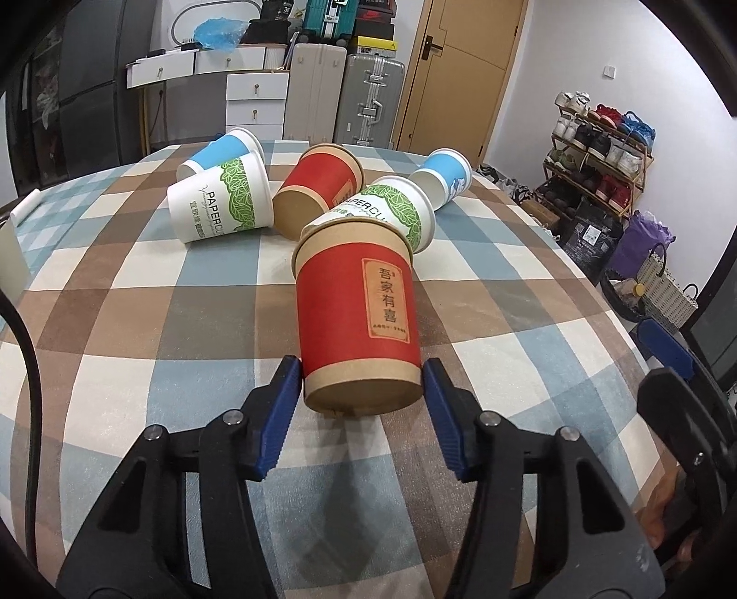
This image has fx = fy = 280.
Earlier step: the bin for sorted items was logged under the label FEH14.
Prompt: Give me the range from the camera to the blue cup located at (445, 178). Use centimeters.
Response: The blue cup located at (445, 178) lies at roughly 34.0 centimetres from the camera.

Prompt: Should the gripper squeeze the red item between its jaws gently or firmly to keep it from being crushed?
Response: Gently

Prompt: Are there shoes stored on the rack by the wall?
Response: Yes, several pairs.

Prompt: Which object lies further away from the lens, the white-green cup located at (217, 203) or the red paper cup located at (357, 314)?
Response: Comparing the red paper cup located at (357, 314) and the white-green cup located at (217, 203), the more distant object is the white-green cup.

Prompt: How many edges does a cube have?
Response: Twelve edges

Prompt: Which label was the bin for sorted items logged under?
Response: The bin was logged under the label FEH14.

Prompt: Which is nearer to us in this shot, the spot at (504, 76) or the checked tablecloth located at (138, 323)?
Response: Comparing the spot at (504, 76) and the checked tablecloth located at (138, 323), the smaller distance from the camera belongs to the checked tablecloth located at (138, 323).

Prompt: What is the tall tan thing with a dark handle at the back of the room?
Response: Door

